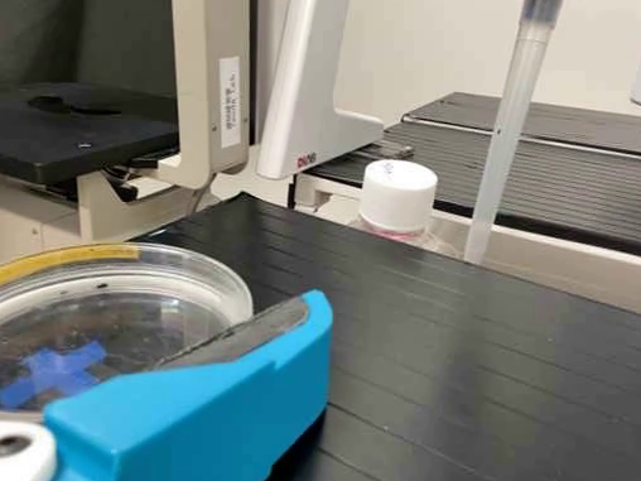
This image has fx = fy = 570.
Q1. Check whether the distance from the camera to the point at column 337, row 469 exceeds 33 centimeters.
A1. No

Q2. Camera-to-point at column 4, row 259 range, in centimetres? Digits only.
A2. 40.9

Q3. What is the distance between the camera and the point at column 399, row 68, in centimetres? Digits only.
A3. 96.0

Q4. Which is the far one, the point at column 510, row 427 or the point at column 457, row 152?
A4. point at column 457, row 152

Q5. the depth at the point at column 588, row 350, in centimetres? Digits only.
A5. 19.3

